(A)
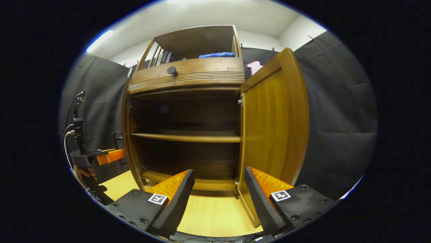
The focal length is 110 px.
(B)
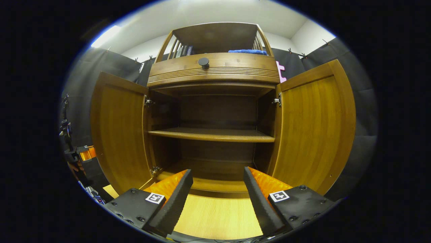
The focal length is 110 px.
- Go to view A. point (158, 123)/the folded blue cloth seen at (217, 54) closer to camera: The folded blue cloth seen at (217, 54).
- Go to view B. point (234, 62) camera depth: 363 millimetres.
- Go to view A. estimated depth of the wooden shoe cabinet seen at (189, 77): 406 millimetres.
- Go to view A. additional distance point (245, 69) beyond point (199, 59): 538 millimetres.
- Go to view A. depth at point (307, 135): 103 millimetres.
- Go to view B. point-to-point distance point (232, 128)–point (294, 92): 555 millimetres.
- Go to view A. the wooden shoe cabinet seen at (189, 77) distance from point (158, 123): 540 millimetres.
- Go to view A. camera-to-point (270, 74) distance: 176 millimetres.
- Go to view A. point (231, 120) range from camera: 811 millimetres.
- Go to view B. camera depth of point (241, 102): 755 millimetres.
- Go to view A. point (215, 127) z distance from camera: 817 millimetres.
